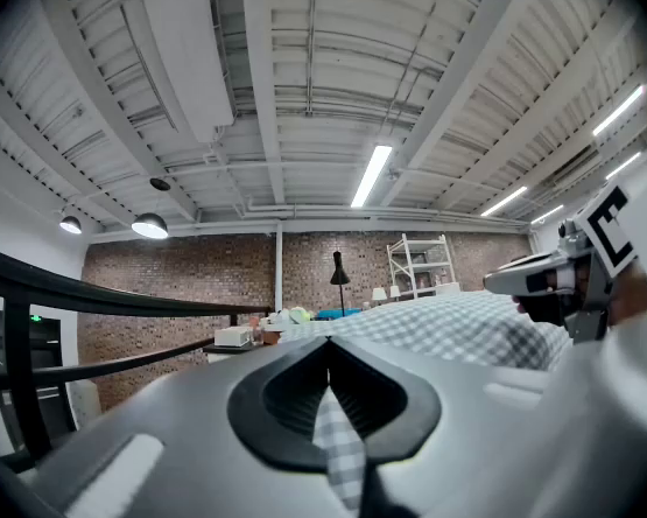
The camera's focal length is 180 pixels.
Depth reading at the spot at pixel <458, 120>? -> 1.61 m
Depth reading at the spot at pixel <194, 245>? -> 3.05 m
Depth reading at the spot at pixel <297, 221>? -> 3.35 m
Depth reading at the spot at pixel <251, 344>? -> 0.86 m
